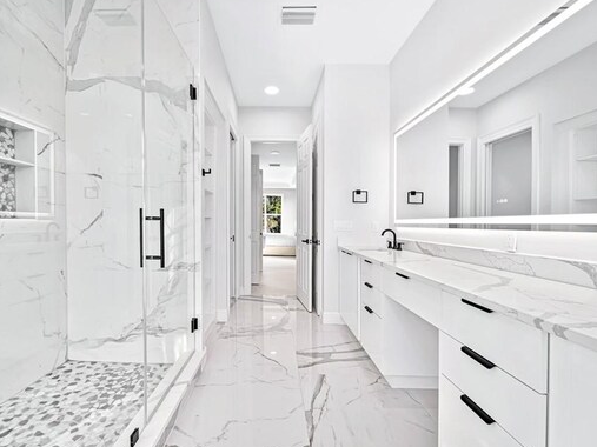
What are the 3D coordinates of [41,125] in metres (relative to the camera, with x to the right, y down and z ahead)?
(-1.67, -0.64, 2.07)

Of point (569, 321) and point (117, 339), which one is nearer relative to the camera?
point (569, 321)

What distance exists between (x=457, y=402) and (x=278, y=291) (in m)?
3.98

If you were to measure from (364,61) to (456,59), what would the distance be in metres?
1.38

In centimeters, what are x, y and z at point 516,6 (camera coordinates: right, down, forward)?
(106, -106, 178)

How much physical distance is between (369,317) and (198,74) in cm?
214

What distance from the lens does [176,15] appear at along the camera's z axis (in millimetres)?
2260

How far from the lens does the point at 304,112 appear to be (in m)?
4.85

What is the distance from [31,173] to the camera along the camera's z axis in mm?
2016

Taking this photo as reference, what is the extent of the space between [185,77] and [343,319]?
2606mm

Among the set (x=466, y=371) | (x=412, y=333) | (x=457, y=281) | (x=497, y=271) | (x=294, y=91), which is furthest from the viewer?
(x=294, y=91)

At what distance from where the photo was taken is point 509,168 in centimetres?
179

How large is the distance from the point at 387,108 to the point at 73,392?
11.7 feet

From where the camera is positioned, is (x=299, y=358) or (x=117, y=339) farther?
(x=299, y=358)

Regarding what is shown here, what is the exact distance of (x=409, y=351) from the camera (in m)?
2.17

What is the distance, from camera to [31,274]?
6.41 feet

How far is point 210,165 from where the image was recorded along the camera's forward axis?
10.6 ft

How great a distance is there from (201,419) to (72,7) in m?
2.75

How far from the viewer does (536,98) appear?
1.62 m

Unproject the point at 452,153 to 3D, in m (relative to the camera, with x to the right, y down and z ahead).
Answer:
(0.99, -0.45, 2.29)

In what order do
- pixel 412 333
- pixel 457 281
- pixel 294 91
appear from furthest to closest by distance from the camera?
pixel 294 91, pixel 412 333, pixel 457 281

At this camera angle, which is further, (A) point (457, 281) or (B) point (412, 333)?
(B) point (412, 333)

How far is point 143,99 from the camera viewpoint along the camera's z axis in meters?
1.84
